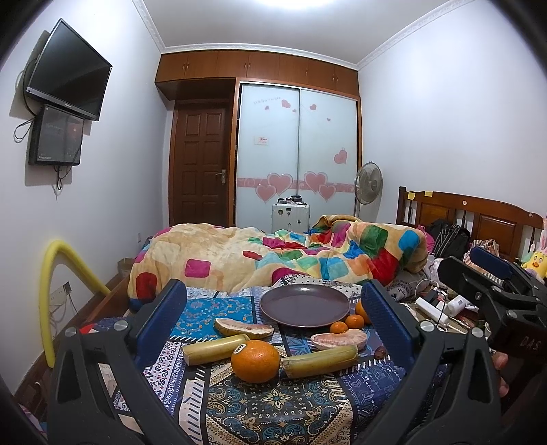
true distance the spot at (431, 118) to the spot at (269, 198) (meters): 1.8
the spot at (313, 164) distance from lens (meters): 2.3
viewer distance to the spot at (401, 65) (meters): 1.4
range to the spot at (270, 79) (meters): 2.0
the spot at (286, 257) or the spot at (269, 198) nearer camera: spot at (286, 257)
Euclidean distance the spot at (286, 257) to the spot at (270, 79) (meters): 2.1
